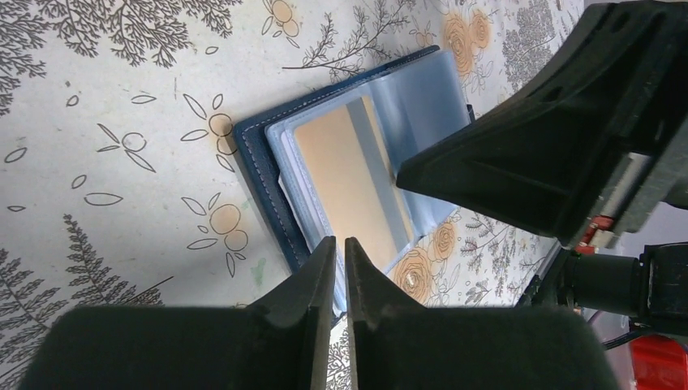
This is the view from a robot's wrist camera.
Tell me how far into the scene the surface at x=87, y=208 sits, measured from the camera.
1. 17.0cm 2. 6.7cm 3. 10.7cm
=> 3. 10.7cm
What's the distance to the surface at x=457, y=197 from the camera position?
1. 18.0cm 2. 30.2cm 3. 50.5cm
=> 1. 18.0cm
How do the surface at x=651, y=188 and the surface at x=58, y=74 compare, which is closer to the camera?
1. the surface at x=58, y=74 2. the surface at x=651, y=188
=> 1. the surface at x=58, y=74
The surface at x=297, y=37 closer than 11cm to the lens?
1. No 2. Yes
=> 1. No
Need depth of the surface at x=217, y=277 from the camera.
1. 13.5cm 2. 27.1cm 3. 6.7cm
=> 1. 13.5cm
In this picture, how far from the camera is the surface at x=340, y=131?
1. 8.3cm 2. 16.3cm
=> 2. 16.3cm
Could you work out the distance between the surface at x=457, y=197 and the surface at x=340, y=131?
1. 7.0cm 2. 3.5cm 3. 14.1cm 4. 28.2cm
=> 1. 7.0cm
